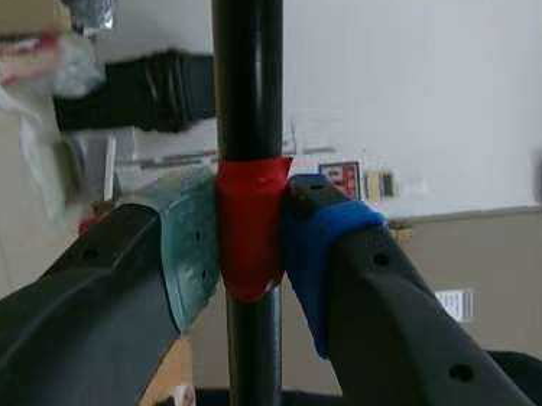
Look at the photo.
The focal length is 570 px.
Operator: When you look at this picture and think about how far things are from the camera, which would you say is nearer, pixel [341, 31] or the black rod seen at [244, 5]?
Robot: The black rod seen at [244, 5], it seems.
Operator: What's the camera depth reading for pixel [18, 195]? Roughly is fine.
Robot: About 2.1 m.
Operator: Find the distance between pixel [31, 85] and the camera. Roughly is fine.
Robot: The depth is 2.0 m.
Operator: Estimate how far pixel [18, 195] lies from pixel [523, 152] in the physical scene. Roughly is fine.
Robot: They're about 2.1 m apart.
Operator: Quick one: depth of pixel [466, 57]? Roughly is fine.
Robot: About 2.4 m.
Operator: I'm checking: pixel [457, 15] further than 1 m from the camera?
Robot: yes
